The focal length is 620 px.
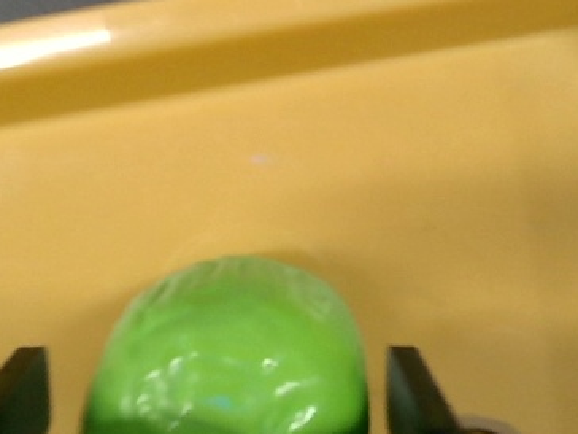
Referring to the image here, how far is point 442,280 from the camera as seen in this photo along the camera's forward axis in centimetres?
19.4

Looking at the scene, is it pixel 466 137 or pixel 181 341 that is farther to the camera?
pixel 466 137

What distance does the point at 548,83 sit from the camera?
0.617 feet

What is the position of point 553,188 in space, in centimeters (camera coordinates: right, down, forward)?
(8.0, -0.9, 19.2)

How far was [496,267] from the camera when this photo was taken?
0.636 ft

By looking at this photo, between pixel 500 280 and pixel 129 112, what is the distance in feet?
0.41

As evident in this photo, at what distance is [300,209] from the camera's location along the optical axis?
0.19 meters

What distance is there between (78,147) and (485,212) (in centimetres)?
12.5

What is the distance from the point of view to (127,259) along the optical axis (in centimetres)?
18.7

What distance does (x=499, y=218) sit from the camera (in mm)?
192

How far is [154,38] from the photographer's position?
15.9 centimetres

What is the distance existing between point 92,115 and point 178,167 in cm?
3.1

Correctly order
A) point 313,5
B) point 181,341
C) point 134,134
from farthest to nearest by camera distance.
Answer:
point 134,134 → point 313,5 → point 181,341

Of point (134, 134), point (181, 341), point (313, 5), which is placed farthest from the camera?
point (134, 134)

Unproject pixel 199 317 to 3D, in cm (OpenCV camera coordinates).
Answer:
(-1.9, 2.1, 13.2)

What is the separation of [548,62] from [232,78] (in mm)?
96

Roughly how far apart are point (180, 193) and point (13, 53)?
0.06 meters

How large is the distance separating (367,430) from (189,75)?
0.10 m

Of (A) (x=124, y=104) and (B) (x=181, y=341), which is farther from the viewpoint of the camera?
(A) (x=124, y=104)

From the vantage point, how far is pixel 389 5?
16.5 cm

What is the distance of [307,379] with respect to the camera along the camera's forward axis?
13.0 cm

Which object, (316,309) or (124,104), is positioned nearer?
(316,309)

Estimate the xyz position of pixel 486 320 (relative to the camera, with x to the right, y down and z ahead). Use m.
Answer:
(0.060, 0.031, 0.196)
